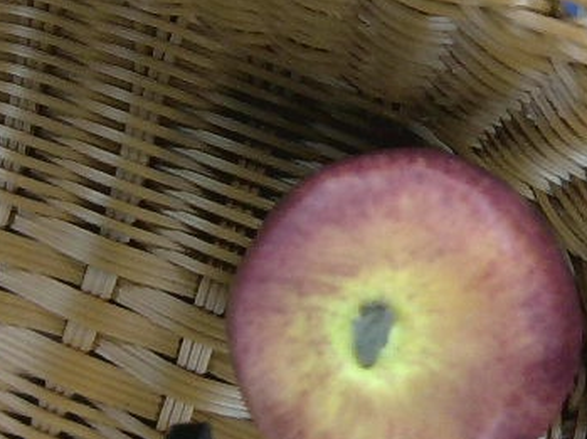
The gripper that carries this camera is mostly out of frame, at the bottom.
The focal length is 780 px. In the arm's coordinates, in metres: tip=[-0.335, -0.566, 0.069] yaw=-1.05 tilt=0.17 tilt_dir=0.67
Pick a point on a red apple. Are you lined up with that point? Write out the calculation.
Red apple: pixel (406, 327)
Spot straight below the gripper: (445, 433)
Gap right in the picture ≈ -0.008 m
Gap up in the picture ≈ 0.023 m
Picture right, in the arm's axes = (cos(yaw), sin(yaw)) = (cos(-1.05), sin(-1.05)) = (0.498, -0.867)
Picture up, in the arm's axes = (-sin(yaw), cos(yaw)) = (0.867, 0.498)
Move = gap right × picture right + gap up × picture up = -0.008 × (0.498, -0.867) + 0.023 × (0.867, 0.498) = (0.016, 0.018) m
Target = tip + move = (-0.335, -0.566) + (0.016, 0.018) = (-0.319, -0.548) m
Distance to move = √(0.016² + 0.018²) = 0.024 m
Lined up (within 0.02 m)? 0.024 ≥ 0.02, so no
